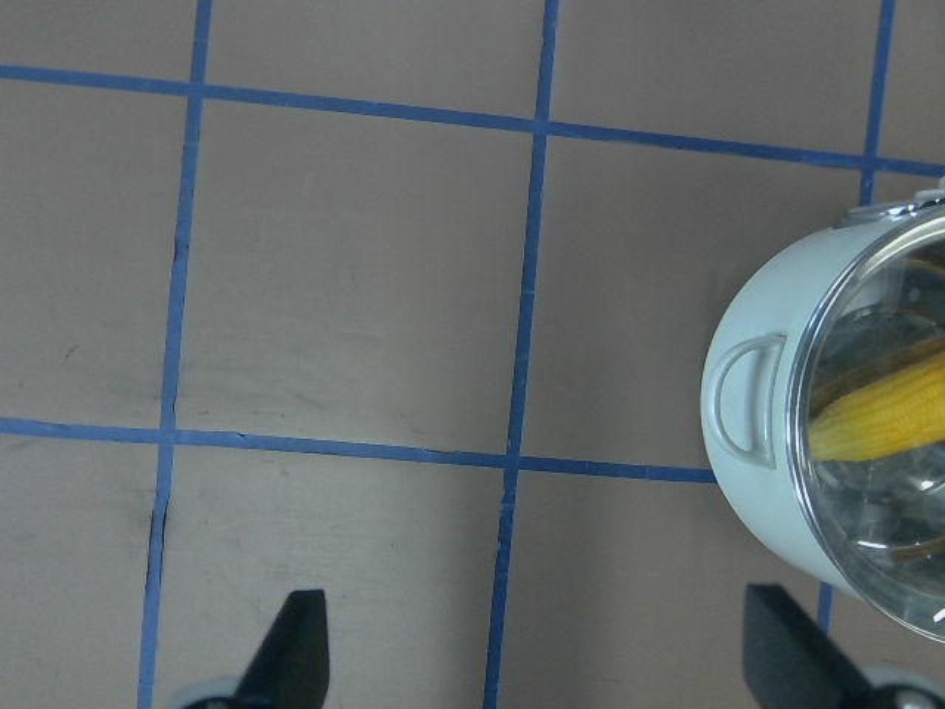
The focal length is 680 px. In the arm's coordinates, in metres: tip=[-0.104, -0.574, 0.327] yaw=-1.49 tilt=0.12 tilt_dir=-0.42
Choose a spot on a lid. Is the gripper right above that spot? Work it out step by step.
Lid: pixel (867, 375)
Going straight down, the gripper lands at: (469, 437)
Gap right in the picture ≈ 0.260 m
Gap up in the picture ≈ 0.041 m
Picture right, in the arm's axes = (cos(yaw), sin(yaw)) = (cos(-1.49), sin(-1.49)) = (0.081, -0.997)
Picture up, in the arm's axes = (-sin(yaw), cos(yaw)) = (0.997, 0.081)
Move = gap right × picture right + gap up × picture up = 0.260 × (0.081, -0.997) + 0.041 × (0.997, 0.081) = (0.062, -0.256) m
New position = tip + move = (-0.104, -0.574) + (0.062, -0.256) = (-0.042, -0.830) m
Length of the move = √(0.062² + (-0.256)²) = 0.263 m
Lined up (within 0.02 m)? 0.263 ≥ 0.02, so no
